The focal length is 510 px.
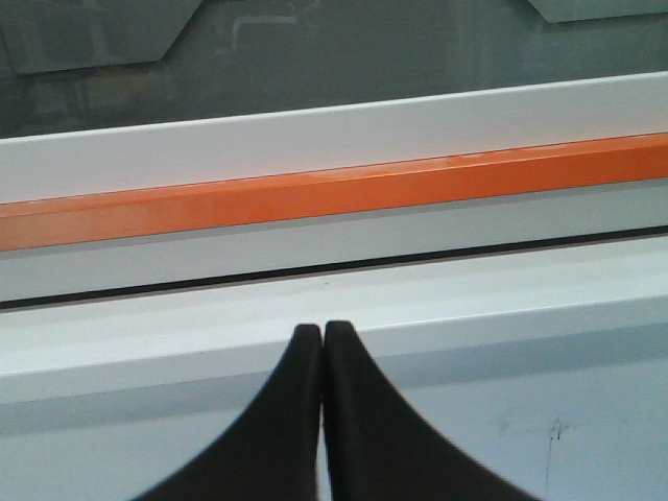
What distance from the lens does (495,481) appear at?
61 mm

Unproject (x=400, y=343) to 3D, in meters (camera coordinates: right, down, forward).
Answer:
(0.044, 0.065, 0.288)

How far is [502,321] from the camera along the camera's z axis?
0.288 metres

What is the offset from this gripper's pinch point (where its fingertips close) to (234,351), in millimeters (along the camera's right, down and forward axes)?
(-48, 37, 160)

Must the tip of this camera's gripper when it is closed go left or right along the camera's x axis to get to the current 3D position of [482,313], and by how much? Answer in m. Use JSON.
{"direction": "right", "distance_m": 0.089}

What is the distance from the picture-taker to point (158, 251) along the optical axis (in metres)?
0.320

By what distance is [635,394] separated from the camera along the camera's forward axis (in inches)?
12.86

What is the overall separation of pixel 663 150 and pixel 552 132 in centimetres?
6.2

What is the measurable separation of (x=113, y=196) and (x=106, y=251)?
0.037 metres

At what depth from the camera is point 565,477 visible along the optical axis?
1.130ft

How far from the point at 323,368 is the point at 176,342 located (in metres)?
0.211

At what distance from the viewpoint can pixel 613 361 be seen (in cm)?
31.7

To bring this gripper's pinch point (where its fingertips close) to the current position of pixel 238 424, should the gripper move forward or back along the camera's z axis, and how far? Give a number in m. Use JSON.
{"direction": "back", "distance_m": 0.044}

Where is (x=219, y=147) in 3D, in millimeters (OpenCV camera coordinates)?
(-60, -48, 301)

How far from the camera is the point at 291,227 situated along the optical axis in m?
0.316

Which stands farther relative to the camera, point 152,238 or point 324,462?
point 152,238

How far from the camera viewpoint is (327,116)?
0.978 ft

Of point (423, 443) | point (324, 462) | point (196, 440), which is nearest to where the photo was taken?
point (423, 443)

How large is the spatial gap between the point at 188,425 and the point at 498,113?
261mm

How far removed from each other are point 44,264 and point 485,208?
10.80 inches

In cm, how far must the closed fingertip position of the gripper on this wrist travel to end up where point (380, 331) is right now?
16.8

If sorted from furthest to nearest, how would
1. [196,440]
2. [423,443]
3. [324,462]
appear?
1. [196,440]
2. [324,462]
3. [423,443]

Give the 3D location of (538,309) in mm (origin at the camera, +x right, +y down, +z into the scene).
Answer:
(120, 45, 287)

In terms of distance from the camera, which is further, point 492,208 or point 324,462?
point 492,208

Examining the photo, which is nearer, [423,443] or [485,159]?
[423,443]

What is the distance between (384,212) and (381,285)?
45mm

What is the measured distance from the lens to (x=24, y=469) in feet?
1.018
